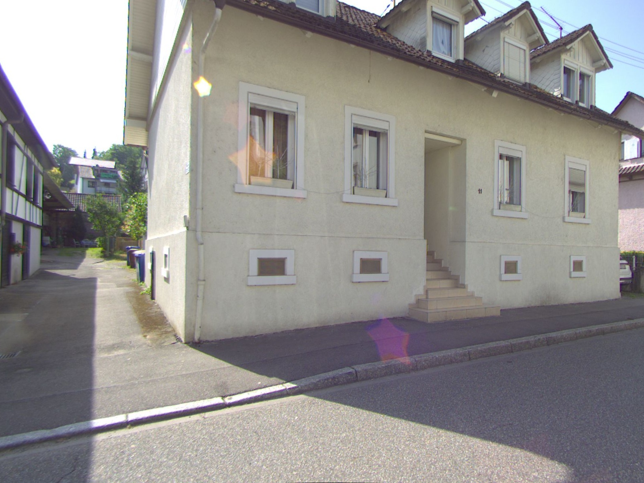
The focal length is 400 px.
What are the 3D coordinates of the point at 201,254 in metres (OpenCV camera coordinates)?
(-1.94, 0.19, 6.44)

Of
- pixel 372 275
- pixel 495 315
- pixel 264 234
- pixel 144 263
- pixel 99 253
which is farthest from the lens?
pixel 99 253

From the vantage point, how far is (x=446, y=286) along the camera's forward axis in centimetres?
886

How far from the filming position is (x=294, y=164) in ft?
23.7

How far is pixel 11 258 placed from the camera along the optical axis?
13.9 m

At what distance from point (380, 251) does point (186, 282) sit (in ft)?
12.4

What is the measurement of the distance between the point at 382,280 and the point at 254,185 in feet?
10.4

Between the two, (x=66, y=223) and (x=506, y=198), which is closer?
(x=506, y=198)

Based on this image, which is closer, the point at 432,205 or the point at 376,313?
the point at 376,313

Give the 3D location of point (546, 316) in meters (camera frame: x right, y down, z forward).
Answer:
(4.94, 1.59, 8.51)

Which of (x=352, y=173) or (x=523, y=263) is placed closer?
(x=352, y=173)

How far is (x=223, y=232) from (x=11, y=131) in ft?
36.7

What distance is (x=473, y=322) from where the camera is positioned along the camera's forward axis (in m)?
7.88

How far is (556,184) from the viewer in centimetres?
1105

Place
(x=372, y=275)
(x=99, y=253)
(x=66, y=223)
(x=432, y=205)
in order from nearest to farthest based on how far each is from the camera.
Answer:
1. (x=372, y=275)
2. (x=432, y=205)
3. (x=99, y=253)
4. (x=66, y=223)

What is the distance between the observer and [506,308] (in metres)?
9.57

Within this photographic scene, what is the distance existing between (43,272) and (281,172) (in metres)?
14.1

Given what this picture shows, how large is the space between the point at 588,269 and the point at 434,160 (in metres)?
6.22

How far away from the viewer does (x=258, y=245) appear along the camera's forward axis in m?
6.85

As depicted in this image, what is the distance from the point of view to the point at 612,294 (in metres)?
12.5

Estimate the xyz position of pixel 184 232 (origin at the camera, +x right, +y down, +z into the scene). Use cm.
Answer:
(-215, -13, 631)

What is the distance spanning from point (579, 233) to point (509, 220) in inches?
131

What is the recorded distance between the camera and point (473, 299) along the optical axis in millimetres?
8909
